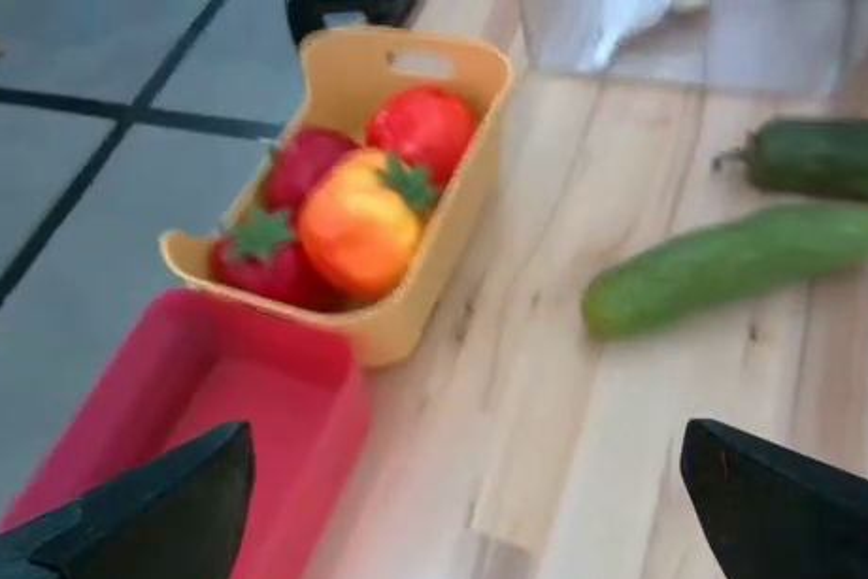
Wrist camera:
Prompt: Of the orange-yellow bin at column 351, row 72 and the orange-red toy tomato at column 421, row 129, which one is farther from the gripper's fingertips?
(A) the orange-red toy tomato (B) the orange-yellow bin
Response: (B) the orange-yellow bin

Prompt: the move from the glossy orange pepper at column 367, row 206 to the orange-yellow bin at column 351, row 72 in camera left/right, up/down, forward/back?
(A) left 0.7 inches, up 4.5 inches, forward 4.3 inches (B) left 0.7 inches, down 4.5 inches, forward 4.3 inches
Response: (A) left 0.7 inches, up 4.5 inches, forward 4.3 inches

